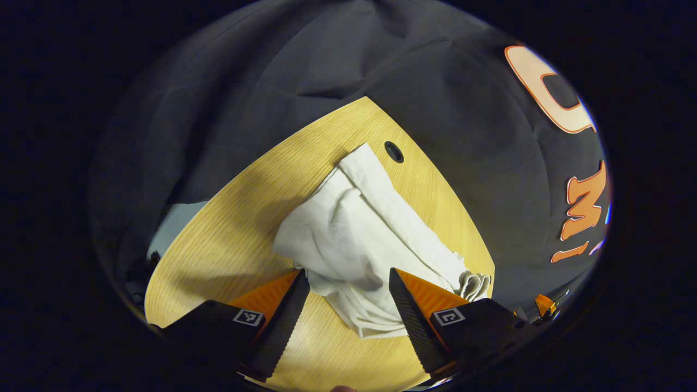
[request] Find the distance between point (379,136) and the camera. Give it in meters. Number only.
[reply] 0.334
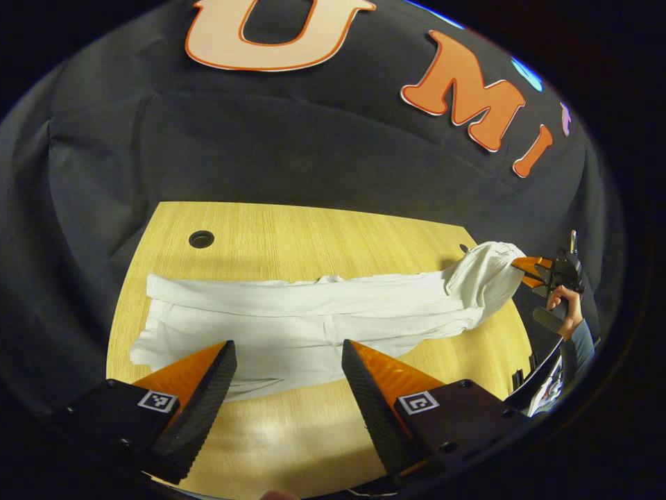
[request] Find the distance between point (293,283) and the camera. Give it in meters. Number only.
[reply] 0.412
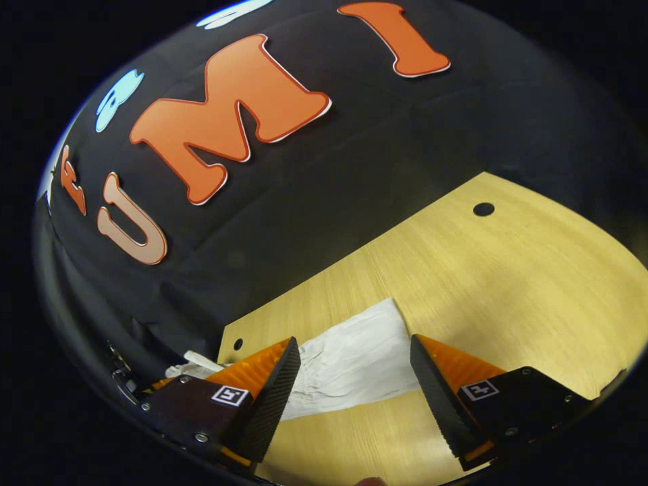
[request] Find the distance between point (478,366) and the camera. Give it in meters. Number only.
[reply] 0.073
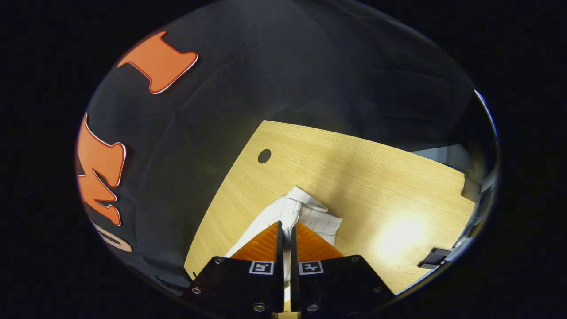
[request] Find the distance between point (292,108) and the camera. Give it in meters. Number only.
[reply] 0.532
